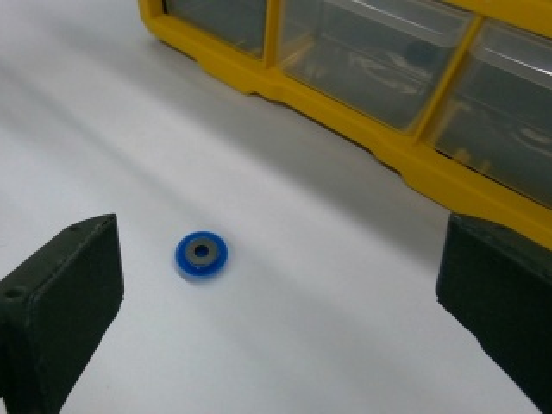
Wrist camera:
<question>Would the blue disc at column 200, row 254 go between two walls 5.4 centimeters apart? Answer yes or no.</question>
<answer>yes</answer>
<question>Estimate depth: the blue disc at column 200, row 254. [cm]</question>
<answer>20.7</answer>
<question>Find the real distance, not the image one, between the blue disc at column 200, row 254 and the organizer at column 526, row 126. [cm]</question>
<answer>18.5</answer>
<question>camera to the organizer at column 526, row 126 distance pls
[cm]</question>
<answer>19.4</answer>
